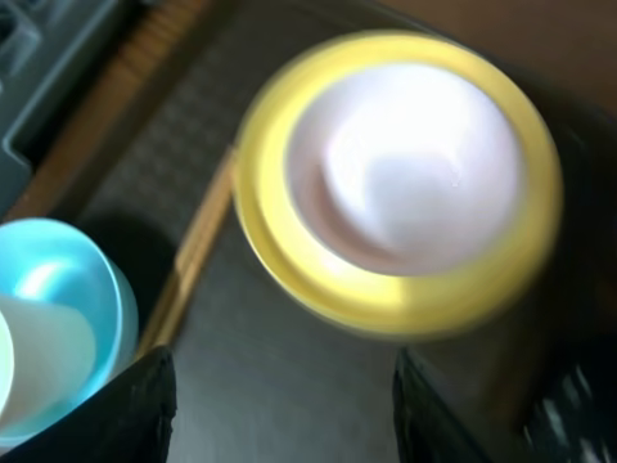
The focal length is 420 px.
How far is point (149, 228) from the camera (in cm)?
28.0
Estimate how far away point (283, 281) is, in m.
0.241
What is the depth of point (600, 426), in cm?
22.0
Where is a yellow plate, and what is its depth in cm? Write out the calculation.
Position in the image: (390, 306)
Edges: (235, 185), (561, 185)
Span in the image = 561 - 235 = 326 px
Actual span ≈ 19.0 cm
Depth = focal length · actual span / span in the image = 420 · 19.0 / 326 = 24.5 cm
